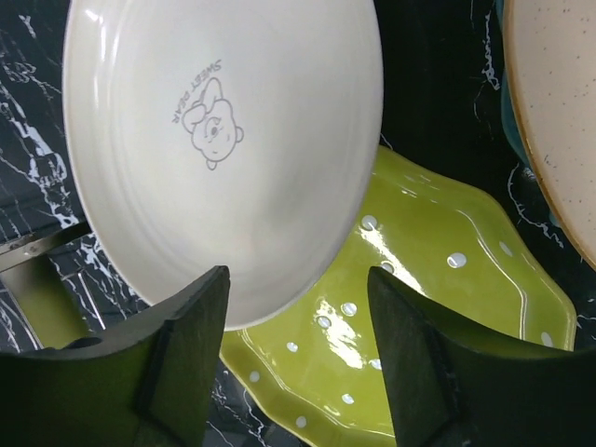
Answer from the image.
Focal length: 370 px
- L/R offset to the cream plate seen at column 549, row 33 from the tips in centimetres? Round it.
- 7 centimeters to the right.
